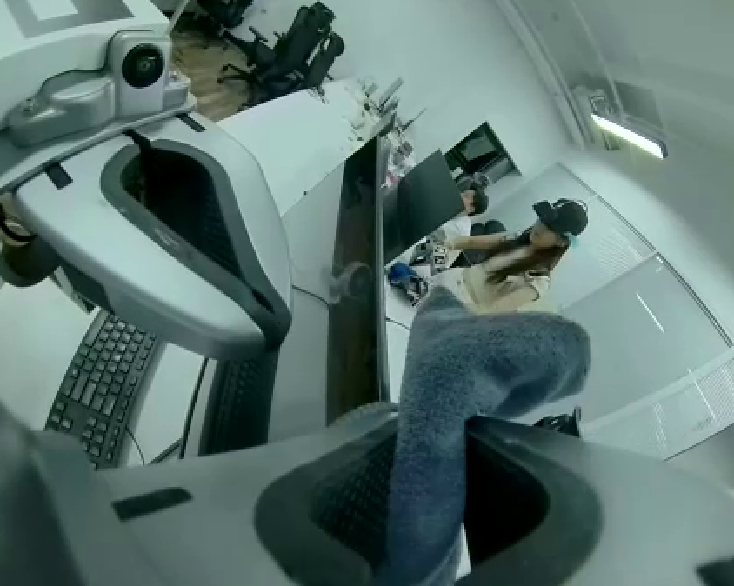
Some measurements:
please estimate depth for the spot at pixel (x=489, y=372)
7.5 cm.

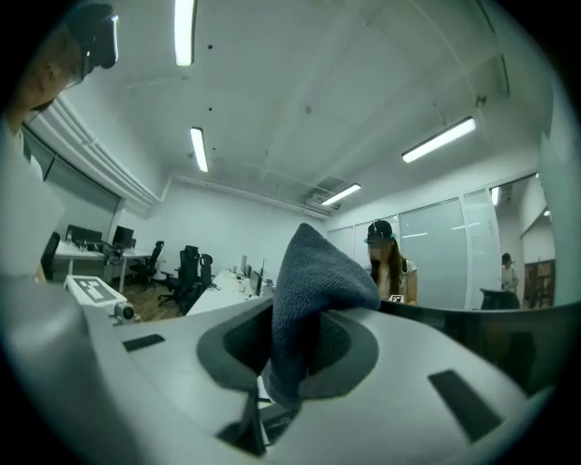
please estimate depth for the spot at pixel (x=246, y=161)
319.1 cm.

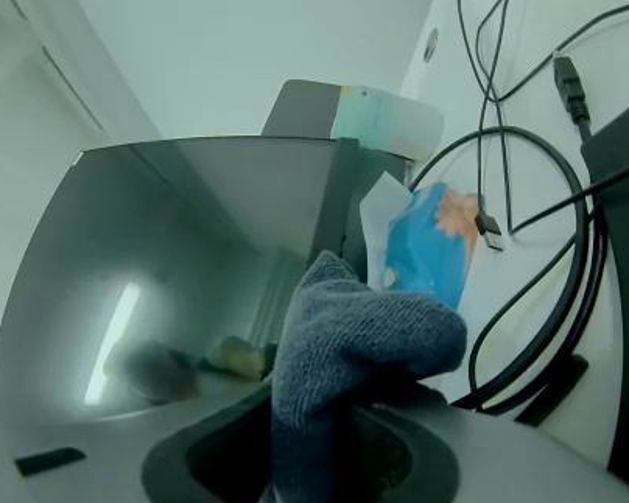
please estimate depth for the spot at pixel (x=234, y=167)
17.8 cm.

